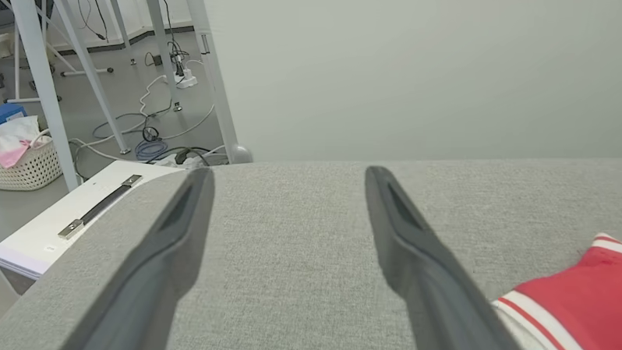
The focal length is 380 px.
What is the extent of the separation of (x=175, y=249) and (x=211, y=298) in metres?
0.20

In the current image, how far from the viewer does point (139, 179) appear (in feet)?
2.58

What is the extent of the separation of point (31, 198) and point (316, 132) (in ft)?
3.27

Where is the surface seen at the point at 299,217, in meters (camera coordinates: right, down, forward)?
(-0.010, 0.036, 0.324)

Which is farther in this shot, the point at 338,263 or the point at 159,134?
the point at 159,134

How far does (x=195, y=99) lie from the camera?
171.5 centimetres

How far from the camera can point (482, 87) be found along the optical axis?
1.850 ft

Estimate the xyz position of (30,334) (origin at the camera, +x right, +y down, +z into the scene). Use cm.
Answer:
(-20.8, 12.0, 26.3)

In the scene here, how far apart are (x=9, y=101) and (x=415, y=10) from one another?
88.40 inches

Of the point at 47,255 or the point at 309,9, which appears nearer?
the point at 309,9

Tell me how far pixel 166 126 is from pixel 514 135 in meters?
1.27

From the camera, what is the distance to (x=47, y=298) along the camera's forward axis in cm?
29.5

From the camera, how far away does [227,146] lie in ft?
2.35

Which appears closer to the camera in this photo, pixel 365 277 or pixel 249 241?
pixel 365 277

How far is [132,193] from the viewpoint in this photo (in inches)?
17.03

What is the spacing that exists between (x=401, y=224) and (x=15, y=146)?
1.36 meters

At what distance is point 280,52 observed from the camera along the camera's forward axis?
58.4 centimetres

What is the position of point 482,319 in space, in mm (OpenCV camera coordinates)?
(28, 23, 65)

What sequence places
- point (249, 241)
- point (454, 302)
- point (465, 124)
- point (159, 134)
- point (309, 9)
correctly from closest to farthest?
point (454, 302) < point (249, 241) < point (309, 9) < point (465, 124) < point (159, 134)

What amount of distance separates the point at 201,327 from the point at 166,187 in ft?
0.72

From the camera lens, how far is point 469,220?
299mm

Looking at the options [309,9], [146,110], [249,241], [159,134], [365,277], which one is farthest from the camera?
[146,110]

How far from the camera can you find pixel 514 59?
53.4 centimetres
